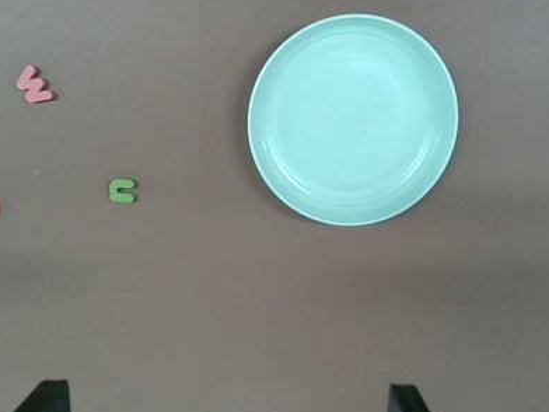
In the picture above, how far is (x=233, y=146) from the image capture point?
1.764 feet

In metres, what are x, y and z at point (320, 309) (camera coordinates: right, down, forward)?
(0.048, 0.109, 0.579)

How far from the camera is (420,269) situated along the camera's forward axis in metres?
0.569

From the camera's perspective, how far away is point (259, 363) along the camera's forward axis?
594mm

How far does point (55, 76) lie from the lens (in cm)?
51.9

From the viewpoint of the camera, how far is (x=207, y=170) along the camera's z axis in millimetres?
543

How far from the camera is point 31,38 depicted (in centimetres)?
51.0

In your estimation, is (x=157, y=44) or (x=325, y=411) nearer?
(x=157, y=44)

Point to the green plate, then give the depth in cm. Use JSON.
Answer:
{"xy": [352, 118], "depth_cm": 52.6}

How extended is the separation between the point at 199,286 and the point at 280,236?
10.2cm

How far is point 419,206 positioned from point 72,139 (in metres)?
0.355

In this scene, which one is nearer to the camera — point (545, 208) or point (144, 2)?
point (144, 2)

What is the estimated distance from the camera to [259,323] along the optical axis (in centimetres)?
58.2

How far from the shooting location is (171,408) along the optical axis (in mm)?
607

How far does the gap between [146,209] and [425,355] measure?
1.104ft

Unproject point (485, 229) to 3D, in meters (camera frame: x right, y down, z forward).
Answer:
(0.217, 0.024, 0.558)

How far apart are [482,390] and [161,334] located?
358 mm

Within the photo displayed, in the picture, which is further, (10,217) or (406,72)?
(10,217)
